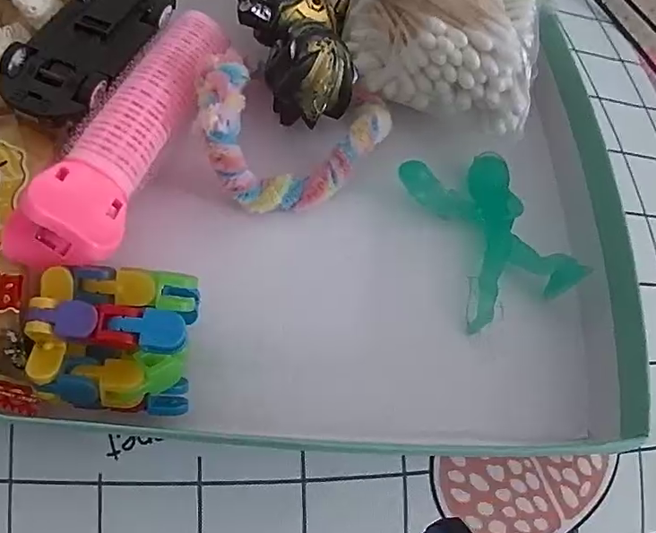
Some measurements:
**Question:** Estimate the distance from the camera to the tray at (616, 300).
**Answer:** 15.8 centimetres

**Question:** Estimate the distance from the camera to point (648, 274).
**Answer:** 19.0 centimetres

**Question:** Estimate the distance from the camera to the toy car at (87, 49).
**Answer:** 15.7 centimetres

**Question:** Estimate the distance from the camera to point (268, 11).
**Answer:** 17.7 centimetres

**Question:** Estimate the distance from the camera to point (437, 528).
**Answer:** 9.6 centimetres

